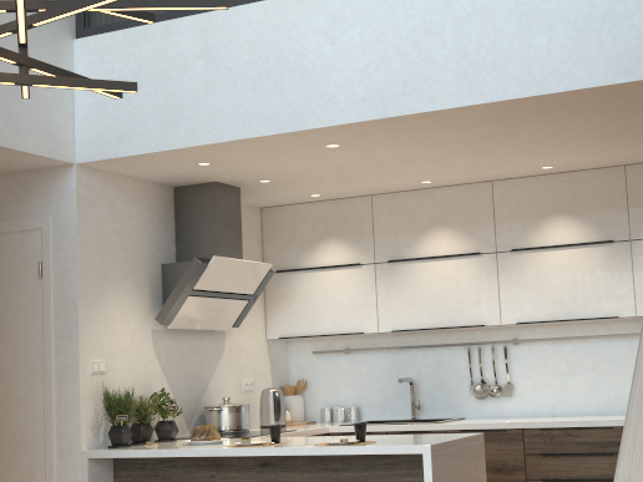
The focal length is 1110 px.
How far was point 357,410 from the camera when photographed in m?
7.75

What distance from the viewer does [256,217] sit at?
7.87m

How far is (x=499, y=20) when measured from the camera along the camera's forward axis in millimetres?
5085

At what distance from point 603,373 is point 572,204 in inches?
43.9

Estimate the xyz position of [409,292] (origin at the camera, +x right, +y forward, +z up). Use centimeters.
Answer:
(59, 739, -34)

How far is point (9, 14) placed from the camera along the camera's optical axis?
571cm

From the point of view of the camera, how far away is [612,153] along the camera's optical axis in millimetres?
6449

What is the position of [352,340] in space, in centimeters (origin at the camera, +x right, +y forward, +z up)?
(22, 789, -71)

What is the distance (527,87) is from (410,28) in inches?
26.2

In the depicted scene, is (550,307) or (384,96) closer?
(384,96)

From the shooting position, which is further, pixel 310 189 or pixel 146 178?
pixel 310 189

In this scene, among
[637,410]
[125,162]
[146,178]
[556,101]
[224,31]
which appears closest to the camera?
[637,410]

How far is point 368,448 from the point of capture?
5.18 metres

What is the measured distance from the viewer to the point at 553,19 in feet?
16.3

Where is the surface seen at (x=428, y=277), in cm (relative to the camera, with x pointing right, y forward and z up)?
(71, 734, -24)

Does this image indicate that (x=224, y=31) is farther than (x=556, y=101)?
Yes

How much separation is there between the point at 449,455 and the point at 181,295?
2.02 meters

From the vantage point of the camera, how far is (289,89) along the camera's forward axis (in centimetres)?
554

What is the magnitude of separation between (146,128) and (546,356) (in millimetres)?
3091

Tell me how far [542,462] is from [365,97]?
8.69ft

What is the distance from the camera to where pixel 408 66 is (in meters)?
5.26

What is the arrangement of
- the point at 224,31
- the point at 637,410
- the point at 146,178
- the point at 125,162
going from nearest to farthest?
1. the point at 637,410
2. the point at 224,31
3. the point at 125,162
4. the point at 146,178

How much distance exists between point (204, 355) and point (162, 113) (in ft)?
6.12
